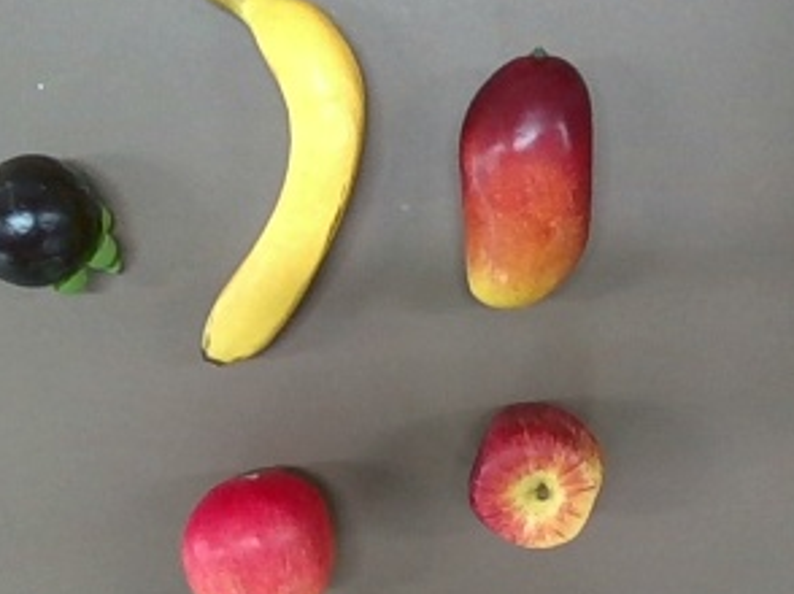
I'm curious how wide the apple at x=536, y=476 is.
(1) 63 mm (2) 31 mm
1
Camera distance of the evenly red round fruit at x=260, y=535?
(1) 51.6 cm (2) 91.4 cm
1
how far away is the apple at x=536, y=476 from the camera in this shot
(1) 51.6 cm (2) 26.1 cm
1
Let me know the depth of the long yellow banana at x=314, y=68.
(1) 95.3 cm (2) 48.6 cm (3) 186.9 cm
2
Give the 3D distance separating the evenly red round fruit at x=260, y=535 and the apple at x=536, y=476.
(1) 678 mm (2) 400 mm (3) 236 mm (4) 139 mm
4
